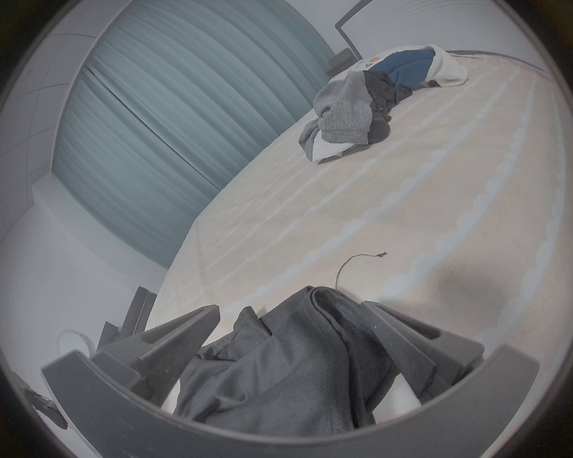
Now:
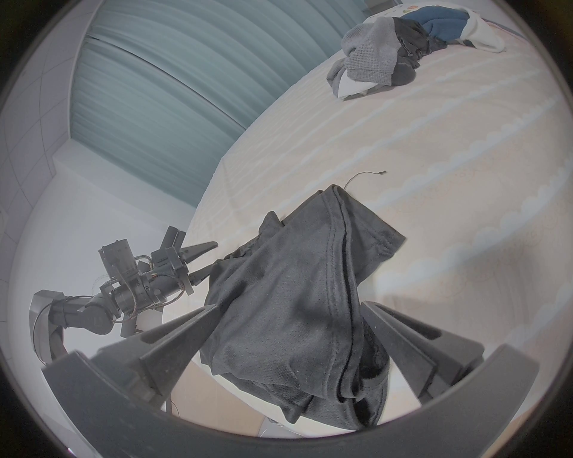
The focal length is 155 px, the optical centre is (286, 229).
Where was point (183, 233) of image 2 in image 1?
[154, 296]
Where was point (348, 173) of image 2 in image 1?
[338, 257]
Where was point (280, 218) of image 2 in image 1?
[259, 314]
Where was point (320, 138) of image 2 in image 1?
[297, 208]
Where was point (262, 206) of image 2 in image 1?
[236, 289]
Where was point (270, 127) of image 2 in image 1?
[243, 191]
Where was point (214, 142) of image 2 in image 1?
[189, 201]
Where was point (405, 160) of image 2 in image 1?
[405, 235]
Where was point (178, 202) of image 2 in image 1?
[149, 261]
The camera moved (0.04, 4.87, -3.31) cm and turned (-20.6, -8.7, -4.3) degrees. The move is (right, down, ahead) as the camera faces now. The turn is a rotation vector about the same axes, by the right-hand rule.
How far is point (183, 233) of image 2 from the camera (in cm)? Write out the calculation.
Same point in image 1: (154, 296)
Lens distortion: too large to triangulate
Estimated depth: about 210.1 cm
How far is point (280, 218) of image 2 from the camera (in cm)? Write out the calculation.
Same point in image 1: (259, 314)
Lens distortion: too large to triangulate
Estimated depth: about 24.4 cm
